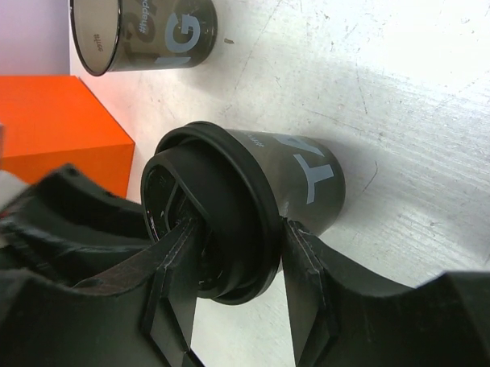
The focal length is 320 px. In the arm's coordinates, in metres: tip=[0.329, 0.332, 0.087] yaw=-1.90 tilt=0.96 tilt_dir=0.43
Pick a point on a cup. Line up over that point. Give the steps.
Cup: at (131, 25)
Where the gripper would land: (331, 179)
Error right in the image: about -0.101 m
Error up in the image: about 0.098 m
Image right, in the arm's axes = (cos(yaw), sin(yaw)) = (cos(-1.90), sin(-1.90)) = (-0.323, -0.946)
Image up, in the arm's axes = (-sin(yaw), cos(yaw)) = (0.946, -0.323)
Move = error right * image right + error up * image up = -0.101 * (-0.323, -0.946) + 0.098 * (0.946, -0.323) = (0.125, 0.064) m
Target = tip + move = (0.329, 0.332) + (0.125, 0.064) = (0.454, 0.396) m
Length of the move = sqrt(0.125^2 + 0.064^2) = 0.140 m
Lined up before the move (within 0.02 m)? 0.140 >= 0.02, so no
